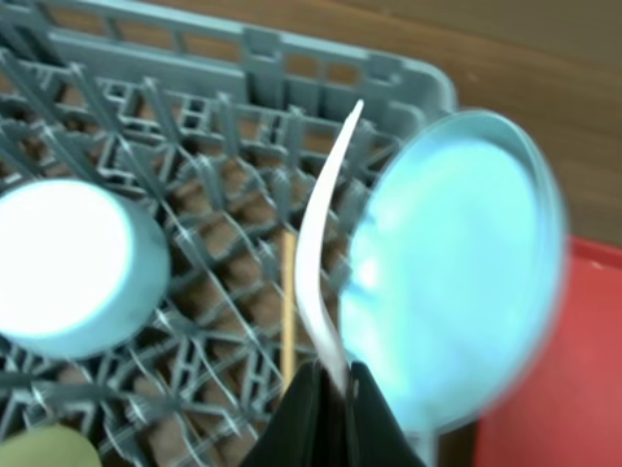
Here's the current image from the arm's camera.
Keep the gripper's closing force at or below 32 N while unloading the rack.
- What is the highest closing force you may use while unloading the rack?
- 32 N
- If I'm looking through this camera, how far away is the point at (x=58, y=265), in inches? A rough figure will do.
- Roughly 10 inches.
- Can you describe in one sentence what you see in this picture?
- A thin, curved white utensil is at the black gripper tips above a grey rack holding light blue dishes, with a wooden surface and something red nearby.
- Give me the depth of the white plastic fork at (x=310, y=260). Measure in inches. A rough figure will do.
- 4 inches, roughly.
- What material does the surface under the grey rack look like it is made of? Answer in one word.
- Wood
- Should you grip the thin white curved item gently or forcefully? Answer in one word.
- Gently
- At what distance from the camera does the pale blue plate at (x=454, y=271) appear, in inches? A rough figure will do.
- That's 10 inches.
